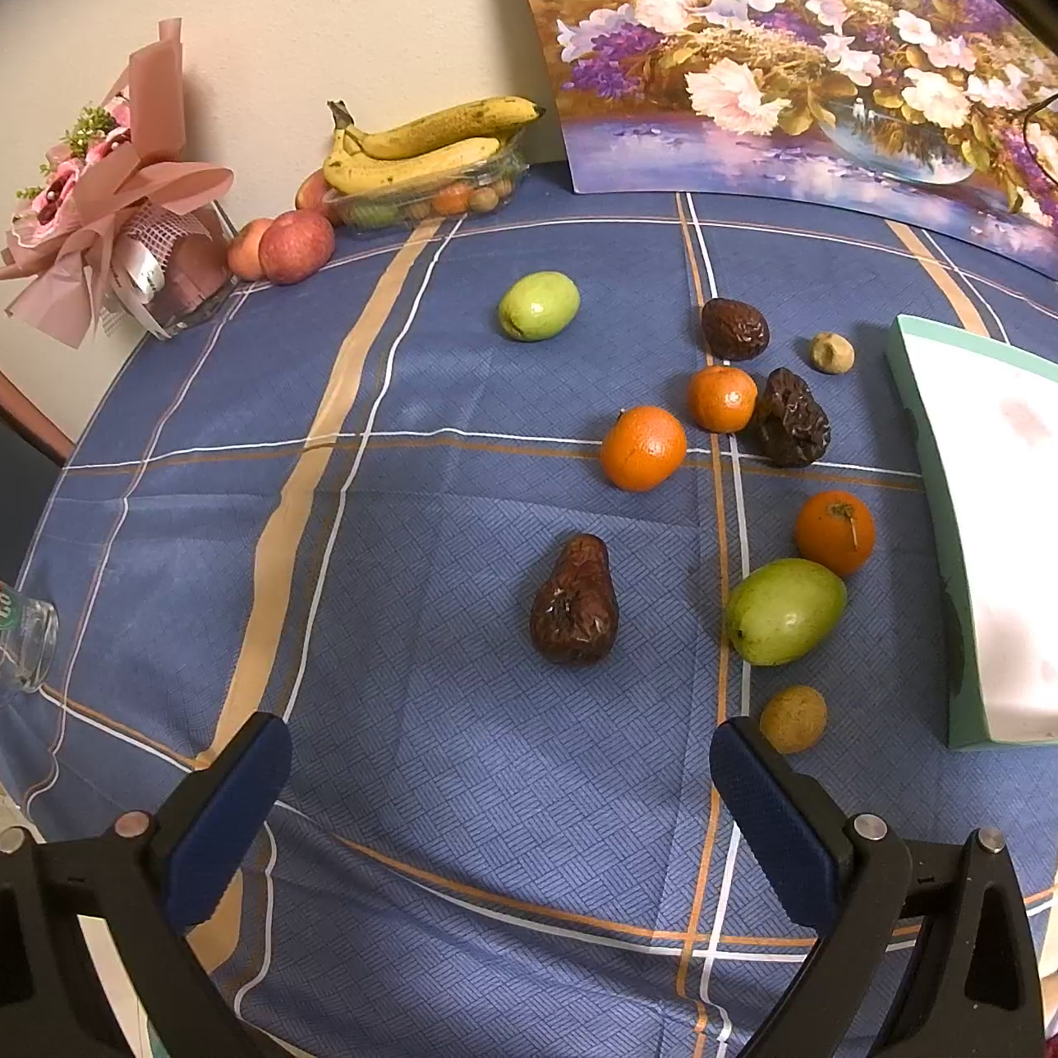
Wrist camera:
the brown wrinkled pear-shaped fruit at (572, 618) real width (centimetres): 3.0
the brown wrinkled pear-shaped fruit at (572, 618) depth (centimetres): 18.0
